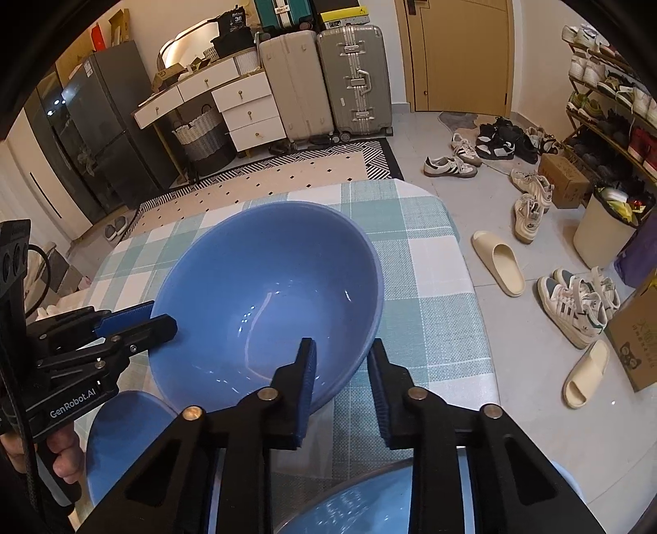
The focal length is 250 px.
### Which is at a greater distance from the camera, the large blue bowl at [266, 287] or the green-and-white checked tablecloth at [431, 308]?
the green-and-white checked tablecloth

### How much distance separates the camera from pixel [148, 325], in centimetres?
roughly 12.7 cm

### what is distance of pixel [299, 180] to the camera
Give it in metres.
roughly 1.299 m

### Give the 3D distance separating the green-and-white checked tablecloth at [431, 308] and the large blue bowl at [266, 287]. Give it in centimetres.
roughly 15.4 cm

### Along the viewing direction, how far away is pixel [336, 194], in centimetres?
roughly 35.8 cm

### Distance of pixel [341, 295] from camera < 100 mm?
no

